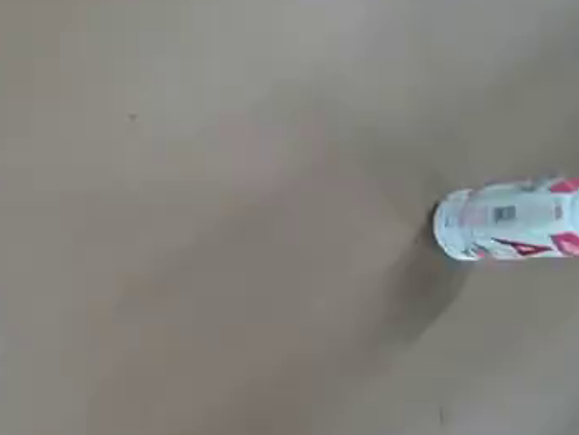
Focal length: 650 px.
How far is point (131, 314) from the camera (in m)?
0.53
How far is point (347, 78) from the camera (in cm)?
58.8
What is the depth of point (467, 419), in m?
0.62
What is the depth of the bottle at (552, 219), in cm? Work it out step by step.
Actual span ~ 6.0 cm
Edge pixels: (550, 178), (554, 256)
Span in pixels = sqrt((554 - 550)**2 + (256 - 178)**2) = 78 px
Distance = focal length * actual span / span in pixels = 650 * 6.0 / 78 = 50.0 cm
